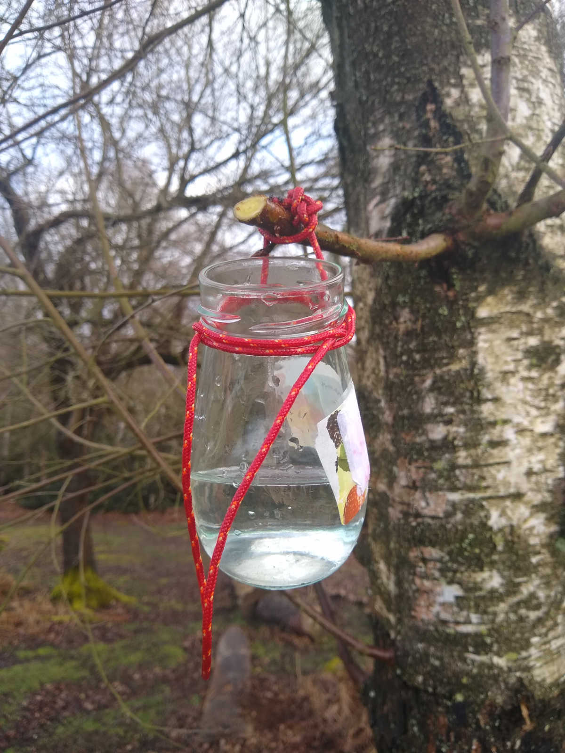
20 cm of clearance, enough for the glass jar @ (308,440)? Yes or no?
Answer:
yes
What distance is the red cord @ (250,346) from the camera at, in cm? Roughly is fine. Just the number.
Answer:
27
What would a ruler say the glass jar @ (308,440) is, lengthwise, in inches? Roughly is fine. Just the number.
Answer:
6
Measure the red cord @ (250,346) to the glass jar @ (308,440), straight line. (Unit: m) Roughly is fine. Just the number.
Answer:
0.05
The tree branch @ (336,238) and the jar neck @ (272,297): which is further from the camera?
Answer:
tree branch
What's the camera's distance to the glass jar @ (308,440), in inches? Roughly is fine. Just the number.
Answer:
11
